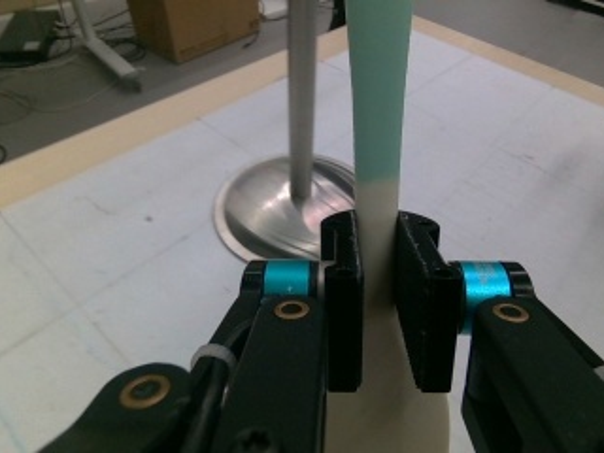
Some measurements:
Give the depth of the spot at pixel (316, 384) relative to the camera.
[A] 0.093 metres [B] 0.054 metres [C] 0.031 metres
[B]
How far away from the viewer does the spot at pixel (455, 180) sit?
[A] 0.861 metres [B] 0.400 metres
[B]
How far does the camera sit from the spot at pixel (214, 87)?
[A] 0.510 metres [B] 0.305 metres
[A]
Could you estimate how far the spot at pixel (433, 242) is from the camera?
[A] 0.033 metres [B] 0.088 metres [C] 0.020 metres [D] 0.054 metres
[B]
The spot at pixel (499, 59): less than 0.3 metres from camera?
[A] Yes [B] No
[B]
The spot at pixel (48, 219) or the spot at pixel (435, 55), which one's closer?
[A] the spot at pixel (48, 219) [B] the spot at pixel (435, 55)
[A]
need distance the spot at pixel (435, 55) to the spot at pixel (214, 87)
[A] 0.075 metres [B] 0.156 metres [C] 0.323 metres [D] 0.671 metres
[C]
